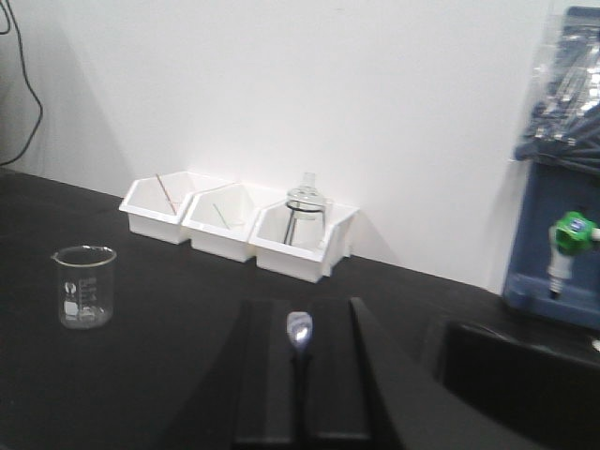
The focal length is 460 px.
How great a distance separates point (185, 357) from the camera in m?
0.607

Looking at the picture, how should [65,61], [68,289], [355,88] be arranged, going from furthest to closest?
[65,61]
[355,88]
[68,289]

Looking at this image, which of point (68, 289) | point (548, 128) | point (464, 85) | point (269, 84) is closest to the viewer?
point (68, 289)

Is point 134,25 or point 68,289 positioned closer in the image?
point 68,289

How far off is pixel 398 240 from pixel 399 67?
36.7cm

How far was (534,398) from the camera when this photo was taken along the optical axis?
0.737 metres

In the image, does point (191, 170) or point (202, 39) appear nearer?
point (202, 39)

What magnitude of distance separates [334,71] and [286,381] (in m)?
0.986

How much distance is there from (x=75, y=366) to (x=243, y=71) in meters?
0.751

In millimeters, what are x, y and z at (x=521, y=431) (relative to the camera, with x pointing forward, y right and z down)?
(730, 343, 345)

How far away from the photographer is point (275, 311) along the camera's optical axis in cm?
11.0

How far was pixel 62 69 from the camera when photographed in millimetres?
1300

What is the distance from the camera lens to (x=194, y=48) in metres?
1.129

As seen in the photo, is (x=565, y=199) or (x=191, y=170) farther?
(x=191, y=170)

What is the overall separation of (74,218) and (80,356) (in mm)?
583

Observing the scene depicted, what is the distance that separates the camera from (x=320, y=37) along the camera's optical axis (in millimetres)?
1009

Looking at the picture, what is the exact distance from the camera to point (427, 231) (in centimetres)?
99.7

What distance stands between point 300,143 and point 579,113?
55.0 centimetres

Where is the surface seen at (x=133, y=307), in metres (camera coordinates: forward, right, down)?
(0.718, -0.259, 0.150)

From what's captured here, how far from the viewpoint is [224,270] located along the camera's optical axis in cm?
89.5

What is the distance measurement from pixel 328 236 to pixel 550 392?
0.433 m

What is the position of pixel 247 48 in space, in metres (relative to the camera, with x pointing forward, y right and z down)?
(1.077, -0.124, -0.379)

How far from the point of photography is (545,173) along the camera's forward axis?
0.864m
